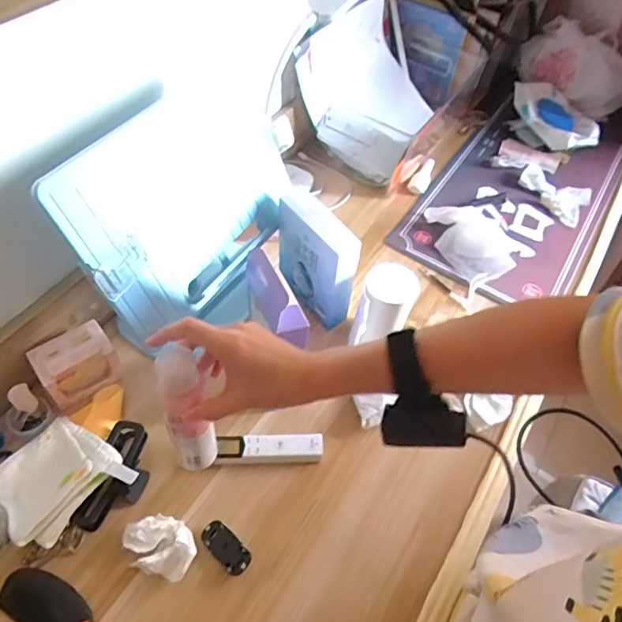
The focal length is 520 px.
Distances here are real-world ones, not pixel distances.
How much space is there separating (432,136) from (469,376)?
2.545 feet

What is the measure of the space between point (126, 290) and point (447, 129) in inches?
33.88

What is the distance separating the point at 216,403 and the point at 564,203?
0.829 m

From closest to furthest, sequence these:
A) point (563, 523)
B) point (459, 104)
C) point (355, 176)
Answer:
point (563, 523), point (355, 176), point (459, 104)

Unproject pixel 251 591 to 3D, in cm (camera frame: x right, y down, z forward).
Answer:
(-6.5, 30.8, 57.4)

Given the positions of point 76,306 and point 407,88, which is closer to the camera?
point 76,306

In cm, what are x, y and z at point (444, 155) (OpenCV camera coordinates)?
(28.8, -33.4, 112.3)

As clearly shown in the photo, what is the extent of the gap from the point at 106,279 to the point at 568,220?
0.825 m

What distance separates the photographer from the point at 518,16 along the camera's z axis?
1289mm

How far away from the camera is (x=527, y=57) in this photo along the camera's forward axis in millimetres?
1131

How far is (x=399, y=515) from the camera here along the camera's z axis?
0.613 meters

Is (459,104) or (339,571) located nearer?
(339,571)

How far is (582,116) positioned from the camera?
3.760 ft

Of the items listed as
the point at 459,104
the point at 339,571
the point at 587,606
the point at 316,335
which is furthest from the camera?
the point at 459,104

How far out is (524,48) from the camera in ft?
3.639

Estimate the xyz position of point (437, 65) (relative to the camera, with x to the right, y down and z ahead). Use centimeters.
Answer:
(27.0, -52.3, 111.4)

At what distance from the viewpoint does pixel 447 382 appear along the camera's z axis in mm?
412

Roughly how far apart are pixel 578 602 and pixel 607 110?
1209mm

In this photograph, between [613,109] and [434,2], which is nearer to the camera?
[434,2]

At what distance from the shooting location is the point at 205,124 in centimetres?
68.8

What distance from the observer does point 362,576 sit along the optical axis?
0.587 m

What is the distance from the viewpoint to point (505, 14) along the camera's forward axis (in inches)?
51.15

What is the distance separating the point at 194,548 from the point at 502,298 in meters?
0.587
